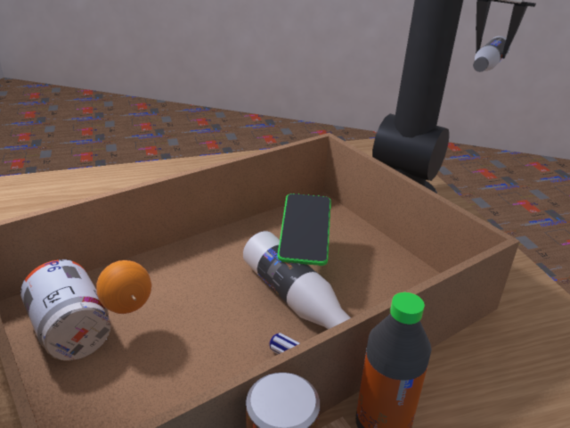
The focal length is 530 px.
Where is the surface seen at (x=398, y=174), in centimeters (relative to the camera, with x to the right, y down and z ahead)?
(18.0, -6.3, 84.4)

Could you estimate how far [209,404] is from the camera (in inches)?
18.75

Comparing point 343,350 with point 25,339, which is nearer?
point 343,350

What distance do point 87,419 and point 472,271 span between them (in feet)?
1.579

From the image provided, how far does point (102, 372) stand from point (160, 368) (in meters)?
0.069

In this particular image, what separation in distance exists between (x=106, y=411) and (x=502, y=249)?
0.518 metres

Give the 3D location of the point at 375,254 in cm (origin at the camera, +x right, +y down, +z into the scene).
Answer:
(14.6, 6.5, 85.8)

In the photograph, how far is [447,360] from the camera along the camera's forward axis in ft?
2.225

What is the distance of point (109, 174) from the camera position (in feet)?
3.476

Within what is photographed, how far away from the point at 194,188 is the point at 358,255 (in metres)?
0.283

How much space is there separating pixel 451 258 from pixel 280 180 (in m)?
0.322

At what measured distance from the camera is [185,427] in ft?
1.548

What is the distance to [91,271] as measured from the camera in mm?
800

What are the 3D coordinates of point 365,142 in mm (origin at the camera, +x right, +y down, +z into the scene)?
(186, -165, 1227)

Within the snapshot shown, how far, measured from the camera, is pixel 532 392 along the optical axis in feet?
2.099

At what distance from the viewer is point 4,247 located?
0.707 meters

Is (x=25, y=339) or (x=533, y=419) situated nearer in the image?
(x=533, y=419)

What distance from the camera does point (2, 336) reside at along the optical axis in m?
0.528

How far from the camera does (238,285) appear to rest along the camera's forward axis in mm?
783

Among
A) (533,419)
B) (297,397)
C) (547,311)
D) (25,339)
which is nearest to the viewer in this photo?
(297,397)

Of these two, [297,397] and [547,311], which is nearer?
[297,397]

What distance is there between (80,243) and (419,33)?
0.597m

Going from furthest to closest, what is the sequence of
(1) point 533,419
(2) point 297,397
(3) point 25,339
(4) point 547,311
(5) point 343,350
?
(4) point 547,311 → (3) point 25,339 → (1) point 533,419 → (5) point 343,350 → (2) point 297,397
